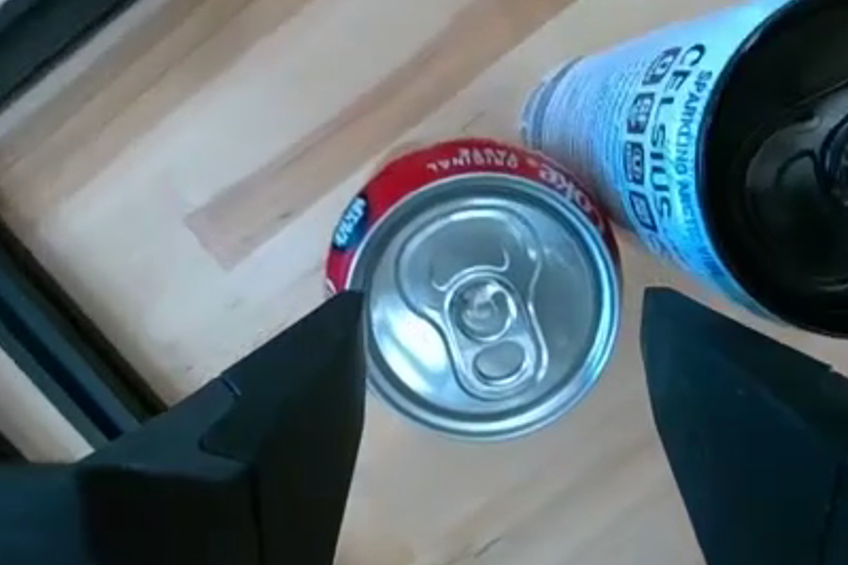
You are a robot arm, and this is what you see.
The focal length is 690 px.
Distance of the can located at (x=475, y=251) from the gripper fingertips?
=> 0.026 m.
